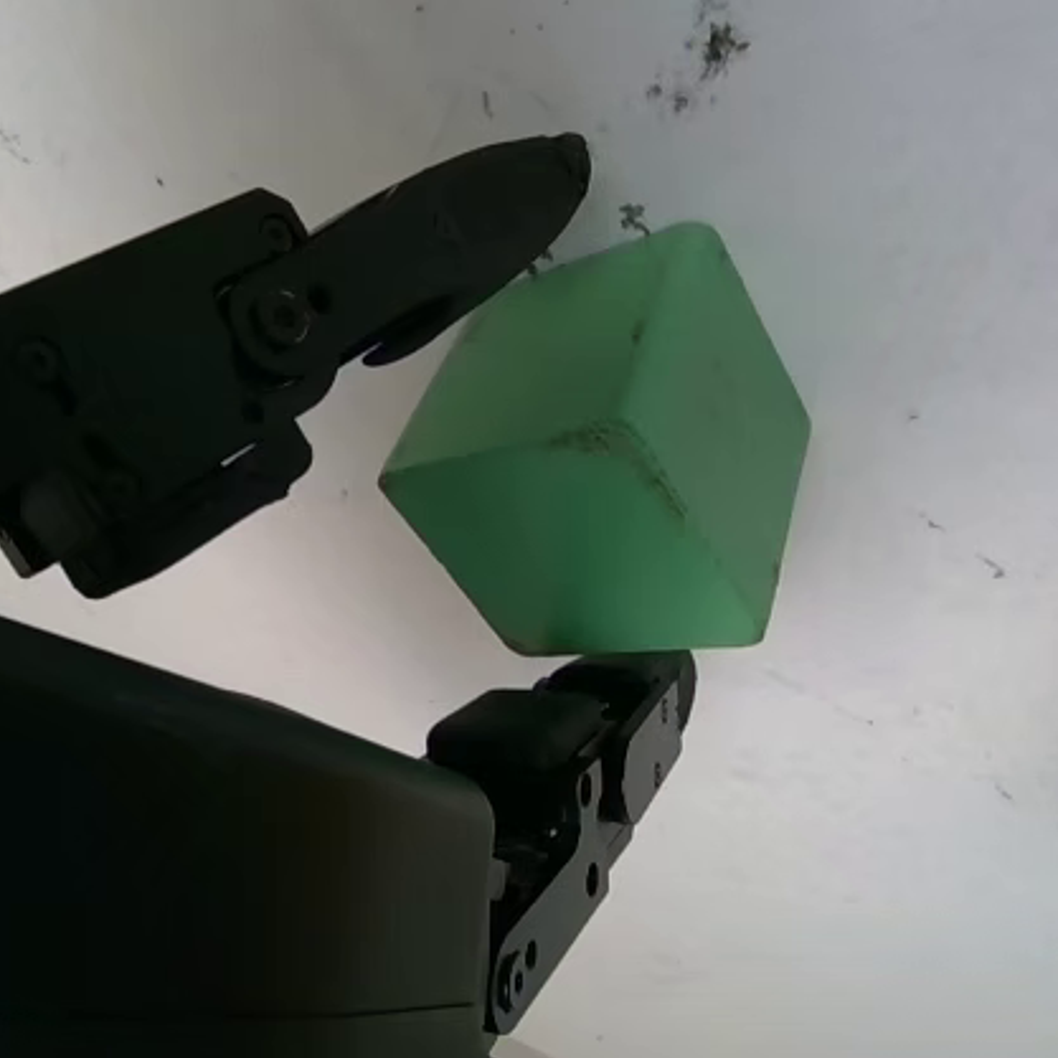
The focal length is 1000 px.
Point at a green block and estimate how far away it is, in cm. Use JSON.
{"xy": [605, 450], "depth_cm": 13.6}
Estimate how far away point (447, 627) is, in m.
0.28
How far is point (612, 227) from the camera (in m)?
0.17
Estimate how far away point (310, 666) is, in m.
0.33
